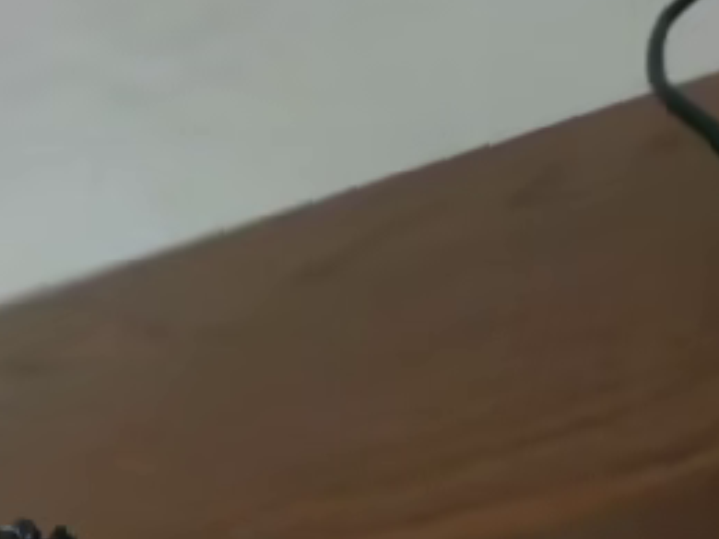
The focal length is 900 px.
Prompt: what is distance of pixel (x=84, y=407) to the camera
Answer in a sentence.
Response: From where the picture was taken, pixel (x=84, y=407) is about 20.2in away.

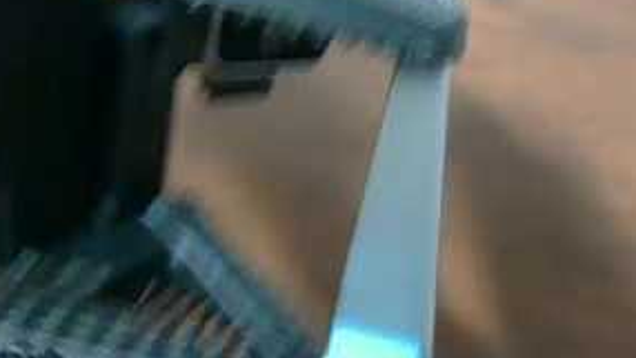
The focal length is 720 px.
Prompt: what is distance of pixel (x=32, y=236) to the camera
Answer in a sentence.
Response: From where the picture was taken, pixel (x=32, y=236) is about 6.1in away.

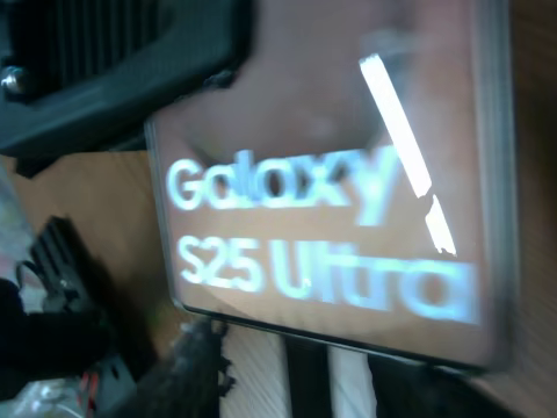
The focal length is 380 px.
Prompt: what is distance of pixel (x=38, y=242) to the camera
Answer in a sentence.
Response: From where the picture was taken, pixel (x=38, y=242) is about 20.0in away.

